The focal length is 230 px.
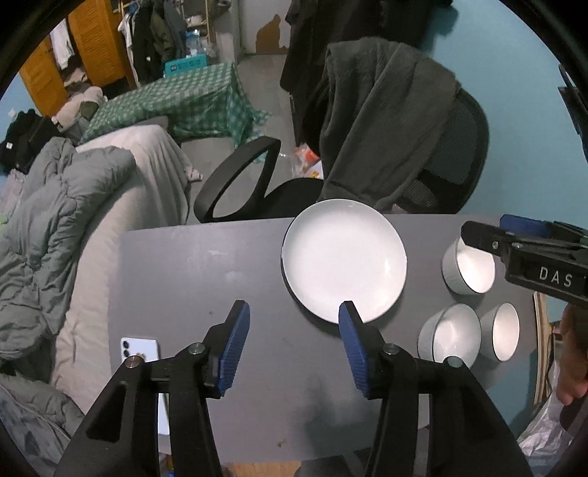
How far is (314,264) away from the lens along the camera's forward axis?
0.961 ft

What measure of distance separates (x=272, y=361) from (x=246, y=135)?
1.313 metres

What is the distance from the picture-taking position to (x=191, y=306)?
278mm

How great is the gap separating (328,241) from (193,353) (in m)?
0.251

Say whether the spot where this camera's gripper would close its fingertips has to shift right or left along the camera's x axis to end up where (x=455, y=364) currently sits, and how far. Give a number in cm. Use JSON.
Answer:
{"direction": "right", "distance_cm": 6.3}

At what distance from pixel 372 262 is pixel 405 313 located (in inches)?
3.71

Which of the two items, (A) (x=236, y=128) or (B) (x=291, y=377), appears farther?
(A) (x=236, y=128)

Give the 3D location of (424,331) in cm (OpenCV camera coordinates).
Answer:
(18.8, 11.9, 26.3)

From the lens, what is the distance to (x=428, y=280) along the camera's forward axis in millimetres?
313

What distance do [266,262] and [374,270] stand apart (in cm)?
14.9

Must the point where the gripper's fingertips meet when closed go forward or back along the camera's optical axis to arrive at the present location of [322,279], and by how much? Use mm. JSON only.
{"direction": "forward", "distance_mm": 158}

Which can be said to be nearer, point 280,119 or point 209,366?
point 209,366

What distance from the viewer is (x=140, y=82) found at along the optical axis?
1131 mm

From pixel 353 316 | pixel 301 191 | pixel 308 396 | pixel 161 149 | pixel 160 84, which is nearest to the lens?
pixel 353 316

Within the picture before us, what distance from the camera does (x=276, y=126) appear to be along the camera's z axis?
52.45 inches

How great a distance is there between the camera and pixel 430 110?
32.5 cm

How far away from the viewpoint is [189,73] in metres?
1.063

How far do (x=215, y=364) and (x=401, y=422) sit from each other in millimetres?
64

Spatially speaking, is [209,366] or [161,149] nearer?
[209,366]

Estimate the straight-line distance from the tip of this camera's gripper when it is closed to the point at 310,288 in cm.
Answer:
15.0

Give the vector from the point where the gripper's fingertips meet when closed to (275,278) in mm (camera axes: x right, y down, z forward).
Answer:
(-23, 8, 172)

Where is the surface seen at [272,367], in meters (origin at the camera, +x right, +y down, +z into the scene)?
(-0.025, 0.154, 0.257)

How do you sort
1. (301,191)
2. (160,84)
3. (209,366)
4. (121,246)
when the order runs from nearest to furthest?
(209,366)
(121,246)
(301,191)
(160,84)

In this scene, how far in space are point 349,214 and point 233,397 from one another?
0.293 metres

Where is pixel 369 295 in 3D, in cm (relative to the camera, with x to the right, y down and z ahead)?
(10.2, 6.4, 28.1)

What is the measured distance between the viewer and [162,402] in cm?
21.6

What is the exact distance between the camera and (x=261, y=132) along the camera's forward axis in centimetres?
129.4
